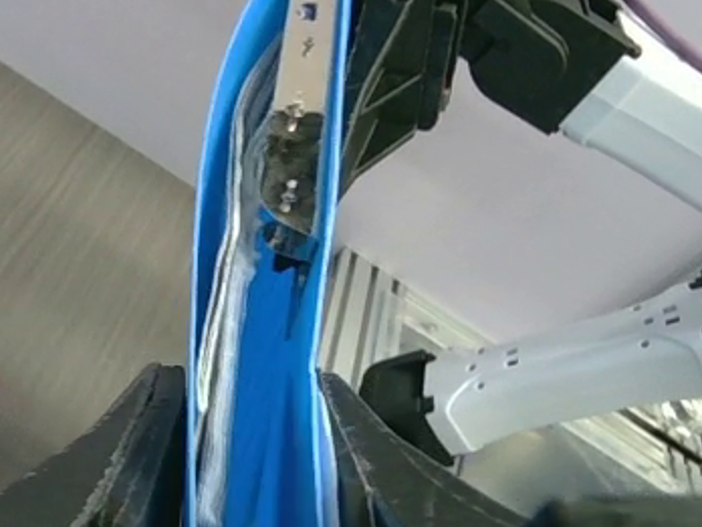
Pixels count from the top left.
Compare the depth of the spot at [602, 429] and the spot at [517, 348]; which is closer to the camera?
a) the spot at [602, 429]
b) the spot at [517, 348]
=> b
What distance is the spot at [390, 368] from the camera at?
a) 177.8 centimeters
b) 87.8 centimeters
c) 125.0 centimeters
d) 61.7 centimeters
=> d
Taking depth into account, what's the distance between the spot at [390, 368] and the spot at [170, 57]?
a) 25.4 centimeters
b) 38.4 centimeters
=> b
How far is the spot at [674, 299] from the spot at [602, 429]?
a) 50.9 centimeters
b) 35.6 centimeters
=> a
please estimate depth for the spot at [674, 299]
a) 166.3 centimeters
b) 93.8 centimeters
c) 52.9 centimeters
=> c
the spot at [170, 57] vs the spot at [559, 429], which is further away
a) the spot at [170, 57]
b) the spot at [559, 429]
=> b
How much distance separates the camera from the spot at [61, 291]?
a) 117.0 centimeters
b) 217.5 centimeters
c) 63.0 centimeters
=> c
